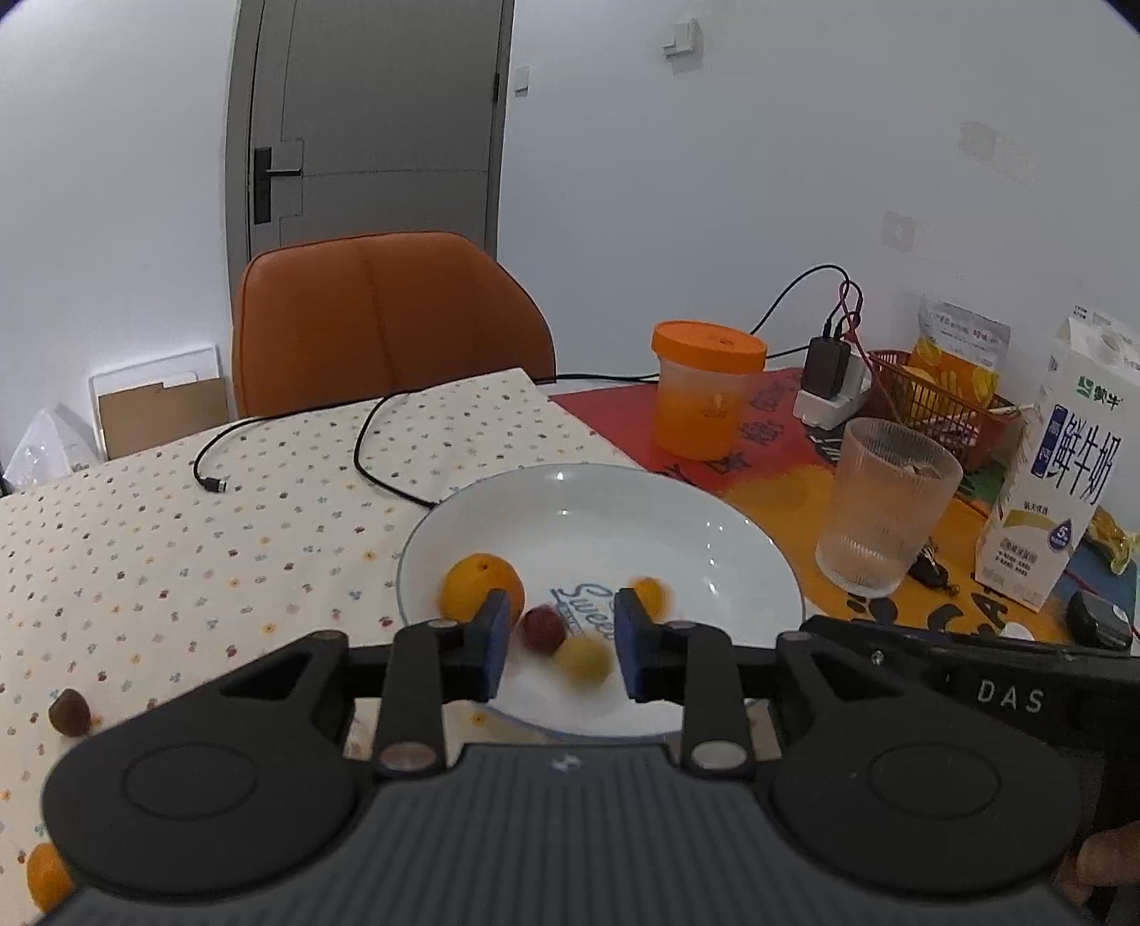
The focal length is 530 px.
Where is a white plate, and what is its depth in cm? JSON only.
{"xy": [579, 528], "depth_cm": 32.7}
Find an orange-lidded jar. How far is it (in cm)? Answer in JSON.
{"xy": [710, 365], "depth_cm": 40.2}
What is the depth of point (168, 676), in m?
0.201
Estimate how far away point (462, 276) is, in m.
0.698
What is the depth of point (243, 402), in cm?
45.6
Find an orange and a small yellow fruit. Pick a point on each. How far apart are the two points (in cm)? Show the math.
Orange: at (477, 573), depth ≈ 24.2 cm
Small yellow fruit: at (583, 657), depth ≈ 23.5 cm
Offset in the image plane ≈ 6.3 cm
Depth offset = 24.2 - 23.5 = 0.7 cm
Total distance = √(offset in the image plane² + depth offset²) = √(6.3² + 0.7²) = 6.3 cm
